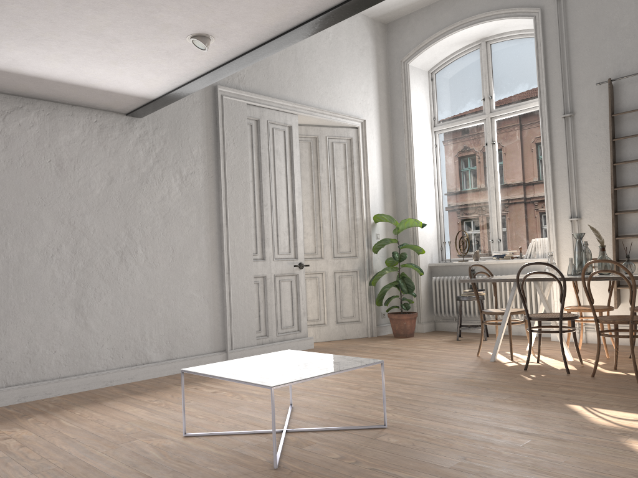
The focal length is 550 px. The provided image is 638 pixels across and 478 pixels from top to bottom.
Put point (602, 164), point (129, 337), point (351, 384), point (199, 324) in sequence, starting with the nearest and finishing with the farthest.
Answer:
1. point (351, 384)
2. point (129, 337)
3. point (199, 324)
4. point (602, 164)

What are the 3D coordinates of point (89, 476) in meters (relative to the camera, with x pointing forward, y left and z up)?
(2.67, 1.11, -1.12)

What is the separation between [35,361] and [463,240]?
547cm

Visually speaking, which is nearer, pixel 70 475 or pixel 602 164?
pixel 70 475

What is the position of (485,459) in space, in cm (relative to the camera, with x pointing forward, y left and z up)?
(265, -80, -104)

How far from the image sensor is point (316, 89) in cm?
692

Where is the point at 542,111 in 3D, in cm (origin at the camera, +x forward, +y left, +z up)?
(635, -258, 153)

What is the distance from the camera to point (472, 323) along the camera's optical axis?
7302 mm

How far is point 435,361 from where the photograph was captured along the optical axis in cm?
530

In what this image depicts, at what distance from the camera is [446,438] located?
9.81 feet

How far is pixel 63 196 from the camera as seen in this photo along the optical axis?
4.70m

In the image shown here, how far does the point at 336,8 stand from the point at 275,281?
3645 mm

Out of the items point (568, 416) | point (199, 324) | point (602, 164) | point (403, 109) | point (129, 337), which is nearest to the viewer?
point (568, 416)

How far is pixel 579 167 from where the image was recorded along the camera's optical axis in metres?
6.07

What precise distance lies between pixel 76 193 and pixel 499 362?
4082 mm

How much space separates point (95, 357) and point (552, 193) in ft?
16.5

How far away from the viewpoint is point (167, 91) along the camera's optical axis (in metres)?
4.55

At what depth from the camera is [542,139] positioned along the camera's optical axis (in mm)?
6352

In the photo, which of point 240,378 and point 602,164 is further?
point 602,164

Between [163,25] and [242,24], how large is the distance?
1.55 feet

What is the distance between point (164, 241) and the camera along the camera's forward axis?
5326 millimetres

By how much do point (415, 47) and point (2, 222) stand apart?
560cm

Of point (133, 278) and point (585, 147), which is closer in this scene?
point (133, 278)
